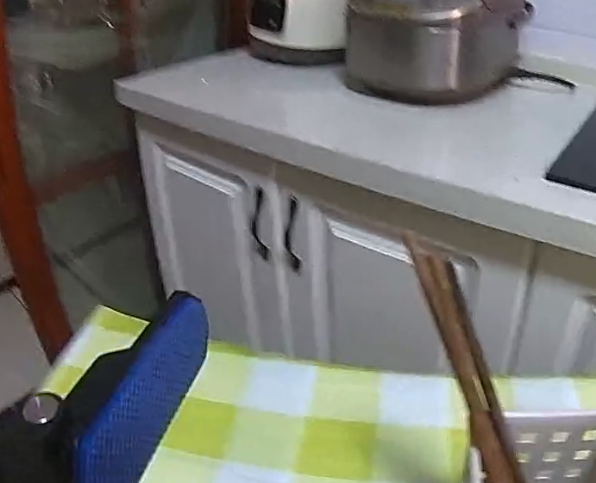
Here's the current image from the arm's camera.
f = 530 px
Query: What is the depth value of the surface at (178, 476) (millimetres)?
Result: Approximately 371 millimetres
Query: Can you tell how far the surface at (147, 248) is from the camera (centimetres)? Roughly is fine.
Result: Approximately 140 centimetres
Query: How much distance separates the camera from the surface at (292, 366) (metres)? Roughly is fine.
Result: Approximately 0.47 metres
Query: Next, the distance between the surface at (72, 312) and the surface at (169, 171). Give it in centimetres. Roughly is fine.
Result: Approximately 51 centimetres
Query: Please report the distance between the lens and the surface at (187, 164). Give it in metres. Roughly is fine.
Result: Approximately 0.93 metres
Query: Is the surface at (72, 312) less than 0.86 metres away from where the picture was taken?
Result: No
